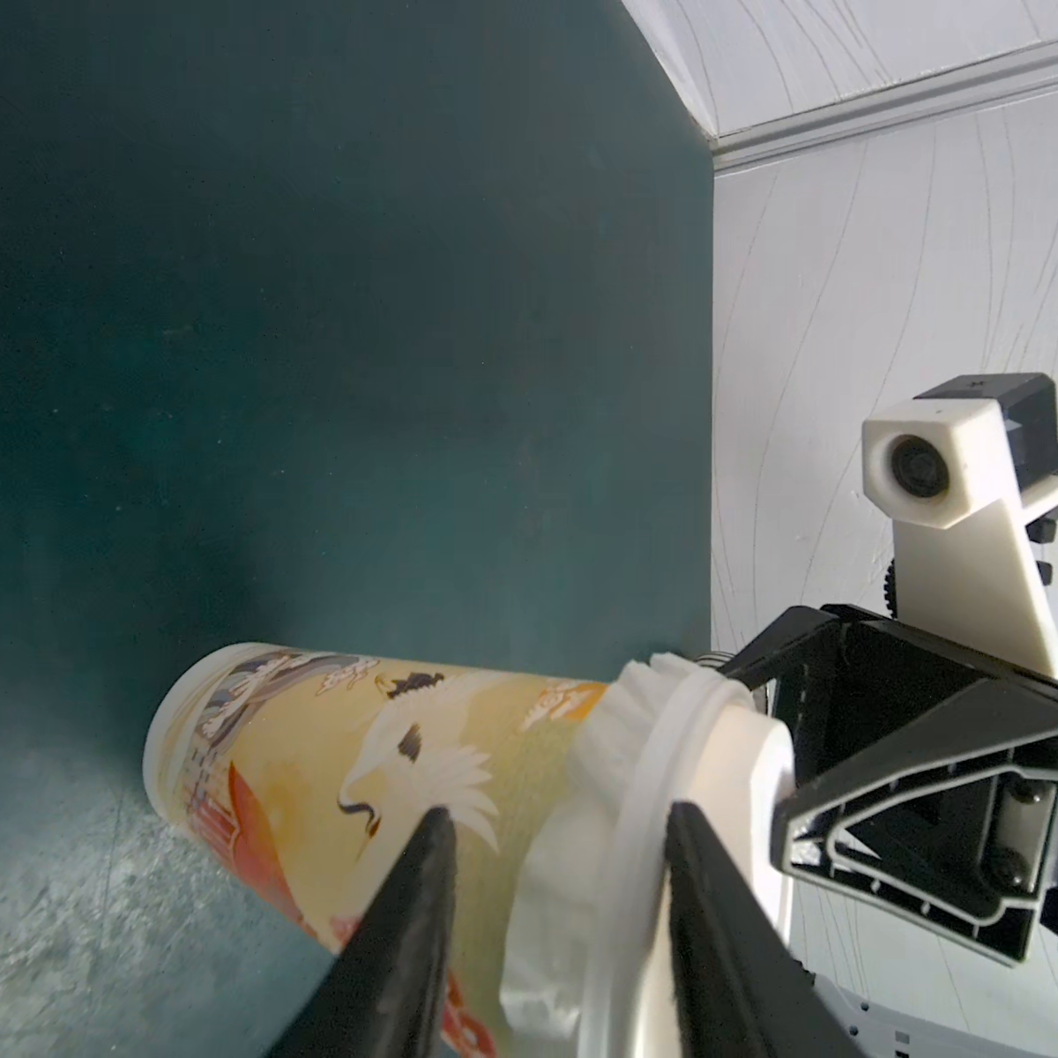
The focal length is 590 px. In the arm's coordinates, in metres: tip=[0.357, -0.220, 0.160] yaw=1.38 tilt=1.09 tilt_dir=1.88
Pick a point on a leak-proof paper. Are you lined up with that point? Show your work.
Leak-proof paper: at (551, 879)
Where the gripper would land, going straight down: (560, 852)
Gap right in the picture ~ 0.000 m
Gap up in the picture ~ -0.004 m
Picture right, in the arm's axes = (cos(yaw), sin(yaw)) = (cos(1.38), sin(1.38)) = (0.190, 0.982)
Picture up, in the arm's axes = (-sin(yaw), cos(yaw)) = (-0.982, 0.190)
Move = gap right * picture right + gap up * picture up = 0.000 * (0.190, 0.982) + (-0.004) * (-0.982, 0.190) = (0.004, -0.001) m
New position = tip + move = (0.357, -0.220) + (0.004, -0.001) = (0.361, -0.221) m
Length of the move = sqrt(0.004**2 + (-0.001)**2) = 0.004 m
Lined up (within 0.02 m)? 0.004 < 0.02, so yes
